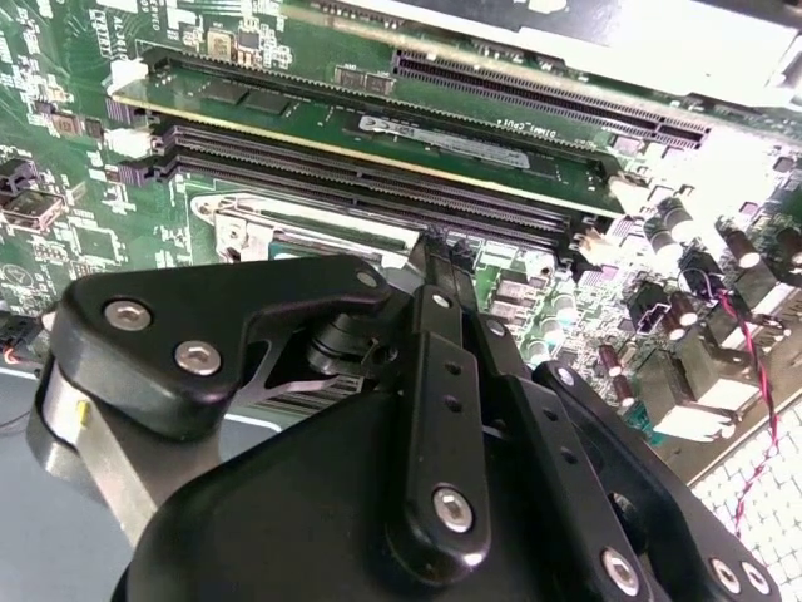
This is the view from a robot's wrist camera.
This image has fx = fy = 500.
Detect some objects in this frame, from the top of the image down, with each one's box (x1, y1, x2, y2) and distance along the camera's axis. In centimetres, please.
green motherboard: [0, 0, 802, 405]; 14.5 cm
black memory slot: [142, 46, 619, 177]; 13.5 cm
black memory slot: [393, 50, 708, 149]; 13.6 cm
green RAM module: [113, 63, 623, 217]; 13.1 cm
black memory slot: [154, 122, 589, 233]; 16.1 cm
black memory slot: [118, 147, 570, 256]; 16.7 cm
cylindrical capacitor: [660, 198, 697, 243]; 15.7 cm
cylindrical capacitor: [644, 218, 683, 266]; 16.3 cm
cylindrical capacitor: [776, 227, 802, 266]; 15.9 cm
cylindrical capacitor: [724, 230, 761, 270]; 15.7 cm
cylindrical capacitor: [669, 291, 698, 327]; 17.7 cm
red and black wire: [718, 291, 779, 537]; 15.4 cm
cylindrical capacitor: [553, 293, 579, 325]; 18.4 cm
cylindrical capacitor: [660, 311, 685, 341]; 18.1 cm
cylindrical capacitor: [540, 317, 565, 346]; 19.2 cm
cylindrical capacitor: [525, 340, 550, 365]; 20.2 cm
cylindrical capacitor: [598, 344, 623, 378]; 20.1 cm
cylindrical capacitor: [613, 375, 635, 408]; 21.1 cm

